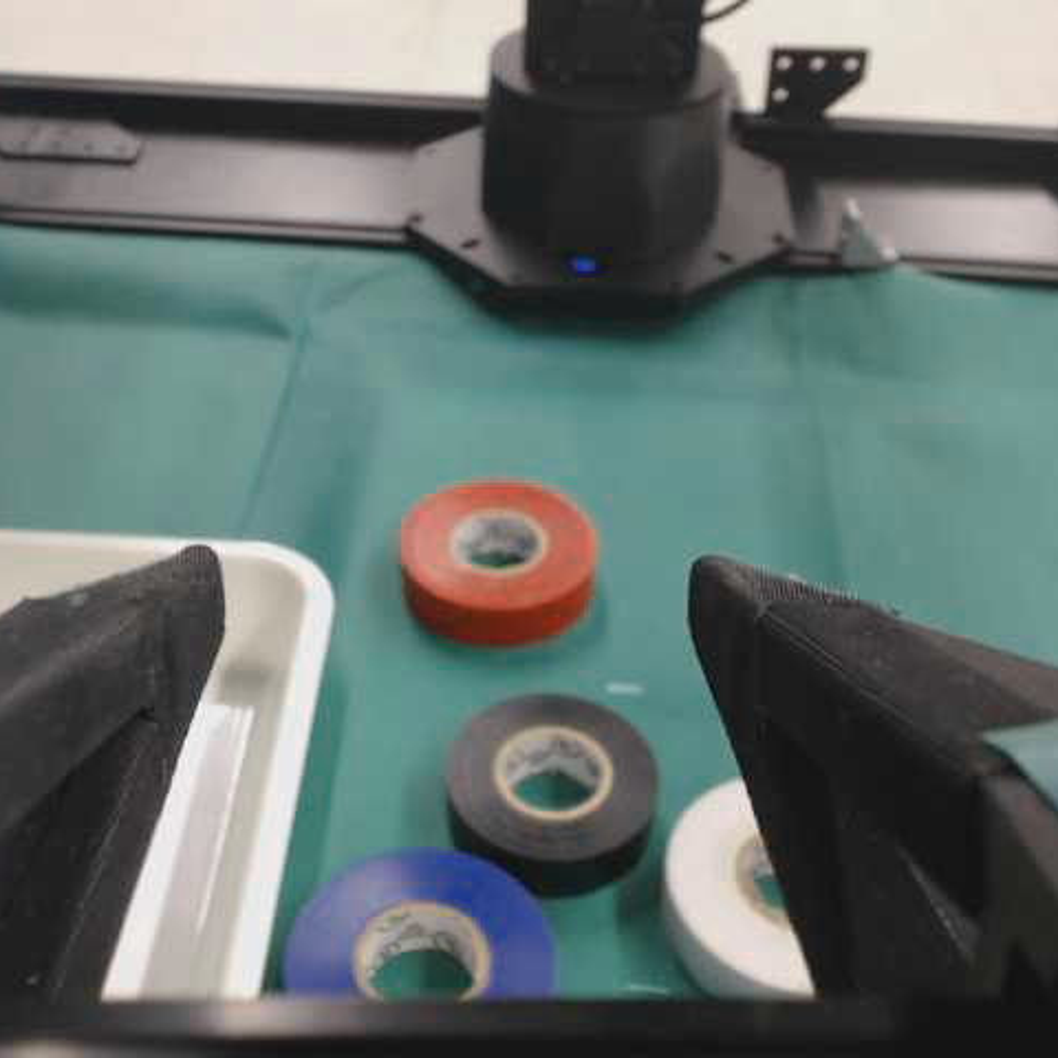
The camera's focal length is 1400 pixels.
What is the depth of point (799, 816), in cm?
13.5
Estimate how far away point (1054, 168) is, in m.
0.83
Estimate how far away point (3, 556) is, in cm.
51.3
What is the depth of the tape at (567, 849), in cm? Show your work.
True span ~ 6.5 cm
Edges: (448, 794), (655, 794)
Span in pixels = 655 - 448 = 207 px
Depth = focal length * true span / span in pixels = 1400 * 6.5 / 207 = 44.0 cm
